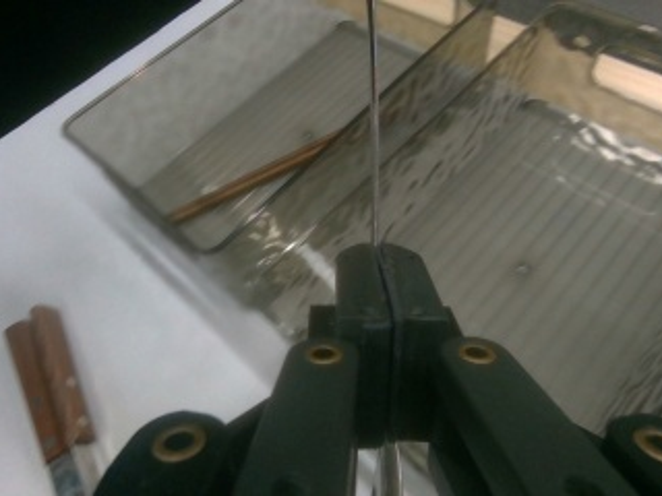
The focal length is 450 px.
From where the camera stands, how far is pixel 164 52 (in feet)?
1.014

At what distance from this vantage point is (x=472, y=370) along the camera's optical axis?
6.6 centimetres

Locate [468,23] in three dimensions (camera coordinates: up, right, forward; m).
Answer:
(0.139, 0.085, 0.277)

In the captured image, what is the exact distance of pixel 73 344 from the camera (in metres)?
0.286

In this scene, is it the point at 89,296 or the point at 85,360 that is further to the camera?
the point at 89,296

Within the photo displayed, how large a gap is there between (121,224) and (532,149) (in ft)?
0.980

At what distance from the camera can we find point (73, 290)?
308mm

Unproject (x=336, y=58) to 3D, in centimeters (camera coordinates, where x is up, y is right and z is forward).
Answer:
(16.4, 0.5, 38.9)

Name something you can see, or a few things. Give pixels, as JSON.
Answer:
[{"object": "thin metal rod", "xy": [373, 135]}]

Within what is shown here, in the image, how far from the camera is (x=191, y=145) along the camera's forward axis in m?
0.361

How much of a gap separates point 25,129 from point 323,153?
1.047 ft

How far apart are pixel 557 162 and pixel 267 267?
0.708 feet

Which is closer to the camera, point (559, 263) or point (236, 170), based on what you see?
point (559, 263)

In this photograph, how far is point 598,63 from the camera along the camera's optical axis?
279mm

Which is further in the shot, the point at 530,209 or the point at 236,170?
the point at 236,170

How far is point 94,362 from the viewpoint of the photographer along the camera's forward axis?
0.278 metres

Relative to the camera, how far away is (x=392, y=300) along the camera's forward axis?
3.31 inches

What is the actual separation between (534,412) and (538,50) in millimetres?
308
